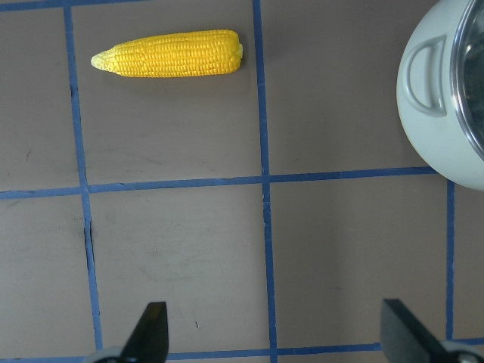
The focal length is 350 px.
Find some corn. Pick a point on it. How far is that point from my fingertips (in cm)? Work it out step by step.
Where the fingertips would meet: pixel (271, 308), depth ≈ 16.0 cm
Corn: pixel (170, 54), depth ≈ 40.5 cm
Ahead = object depth - fingertip depth = 40.5 - 16.0 = 24.5 cm
Right of the fingertips ≈ -9.8 cm
Down from the fingertips ≈ -20.4 cm
Straight-line distance = sqrt(ahead^2 + right^2 + down^2) = sqrt(24.5^2 + (-9.8)^2 + (-20.4)^2) = 33.4 cm
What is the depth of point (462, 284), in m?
0.47
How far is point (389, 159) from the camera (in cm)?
45.5
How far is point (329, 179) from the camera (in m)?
0.46
